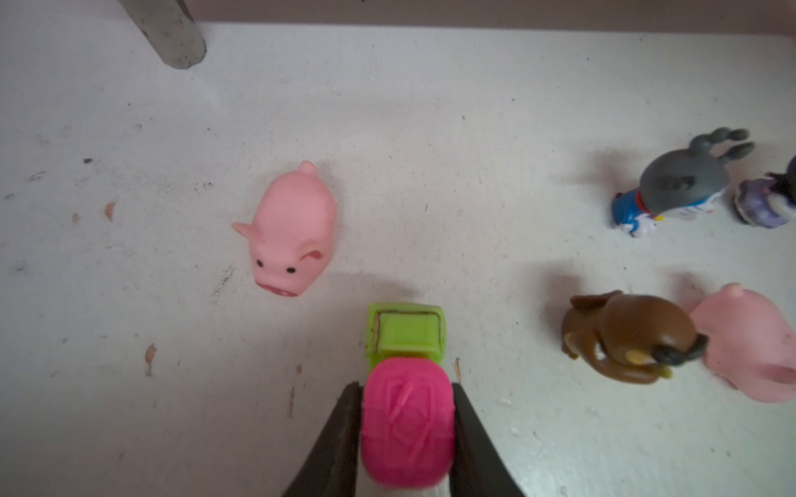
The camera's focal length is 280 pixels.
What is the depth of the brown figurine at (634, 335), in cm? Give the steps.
True span ≈ 3.0 cm
Edges: (626, 382), (641, 295)
Apparent span = √((641 − 626)² + (382 − 295)²) = 88 px
Depth = focal length × true span / apparent span = 280 × 3.0 / 88 = 9.5 cm
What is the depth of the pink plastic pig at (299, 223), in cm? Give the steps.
True span ≈ 4.1 cm
Edges: (253, 273), (330, 192)
Apparent span = √((330 − 253)² + (273 − 192)²) = 112 px
Depth = focal length × true span / apparent span = 280 × 4.1 / 112 = 10.2 cm
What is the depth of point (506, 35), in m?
0.183
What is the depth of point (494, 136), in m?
0.157
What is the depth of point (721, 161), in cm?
12.0
